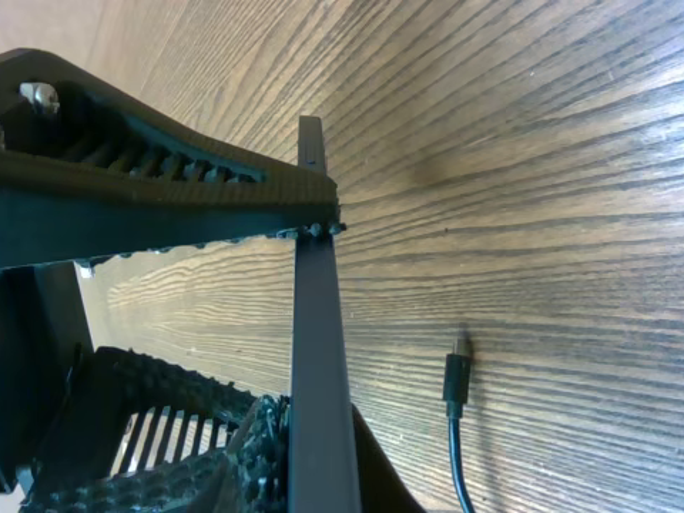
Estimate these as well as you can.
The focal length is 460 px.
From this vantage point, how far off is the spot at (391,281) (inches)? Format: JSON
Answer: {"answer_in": 9.4}
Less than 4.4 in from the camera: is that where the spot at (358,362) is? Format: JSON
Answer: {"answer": false}
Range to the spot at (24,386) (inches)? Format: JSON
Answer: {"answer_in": 4.9}
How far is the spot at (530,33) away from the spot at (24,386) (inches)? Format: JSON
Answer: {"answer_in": 7.8}
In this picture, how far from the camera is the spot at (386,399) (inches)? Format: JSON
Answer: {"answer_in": 9.9}
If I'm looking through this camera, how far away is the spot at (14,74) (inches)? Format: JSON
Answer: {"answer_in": 3.5}
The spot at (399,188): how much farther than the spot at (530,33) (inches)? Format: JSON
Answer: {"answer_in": 2.3}
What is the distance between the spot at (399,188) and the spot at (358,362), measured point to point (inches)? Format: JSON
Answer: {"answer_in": 4.1}
